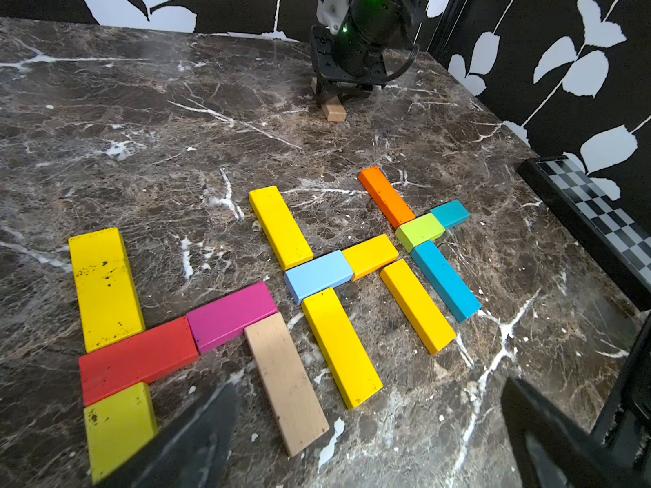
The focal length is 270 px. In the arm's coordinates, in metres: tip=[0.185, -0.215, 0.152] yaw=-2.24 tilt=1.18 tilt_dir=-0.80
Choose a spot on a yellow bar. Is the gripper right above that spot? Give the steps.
Yellow bar: at (278, 223)
Going straight down, the gripper lands at: (307, 433)
Offset right in the picture ≈ -0.052 m
Offset up in the picture ≈ 0.162 m
Picture right, in the arm's axes = (cos(yaw), sin(yaw)) = (cos(-2.24), sin(-2.24)) = (-0.620, -0.784)
Picture up, in the arm's axes = (-sin(yaw), cos(yaw)) = (0.784, -0.620)
Move = offset right * picture right + offset up * picture up = -0.052 * (-0.620, -0.784) + 0.162 * (0.784, -0.620) = (0.159, -0.060) m
New position = tip + move = (0.185, -0.215) + (0.159, -0.060) = (0.344, -0.275) m
Distance to move = sqrt(0.159^2 + (-0.060)^2) = 0.170 m
Lined up (within 0.02 m)? 0.170 >= 0.02, so no
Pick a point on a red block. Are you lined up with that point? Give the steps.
Red block: at (147, 356)
Going straight down, the gripper lands at: (307, 433)
Offset right in the picture ≈ -0.112 m
Offset up in the picture ≈ 0.037 m
Picture right, in the arm's axes = (cos(yaw), sin(yaw)) = (cos(-2.24), sin(-2.24)) = (-0.620, -0.784)
Picture up, in the arm's axes = (-sin(yaw), cos(yaw)) = (0.784, -0.620)
Move = offset right * picture right + offset up * picture up = -0.112 * (-0.620, -0.784) + 0.037 * (0.784, -0.620) = (0.098, 0.065) m
New position = tip + move = (0.185, -0.215) + (0.098, 0.065) = (0.283, -0.150) m
Distance to move = sqrt(0.098^2 + 0.065^2) = 0.118 m
Lined up (within 0.02 m)? 0.118 >= 0.02, so no
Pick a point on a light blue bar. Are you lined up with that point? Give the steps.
Light blue bar: at (324, 272)
Going straight down, the gripper lands at: (307, 433)
Offset right in the picture ≈ 0.000 m
Offset up in the picture ≈ 0.120 m
Picture right, in the arm's axes = (cos(yaw), sin(yaw)) = (cos(-2.24), sin(-2.24)) = (-0.620, -0.784)
Picture up, in the arm's axes = (-sin(yaw), cos(yaw)) = (0.784, -0.620)
Move = offset right * picture right + offset up * picture up = 0.000 * (-0.620, -0.784) + 0.120 * (0.784, -0.620) = (0.094, -0.074) m
New position = tip + move = (0.185, -0.215) + (0.094, -0.074) = (0.279, -0.289) m
Distance to move = sqrt(0.094^2 + (-0.074)^2) = 0.120 m
Lined up (within 0.02 m)? 0.120 >= 0.02, so no
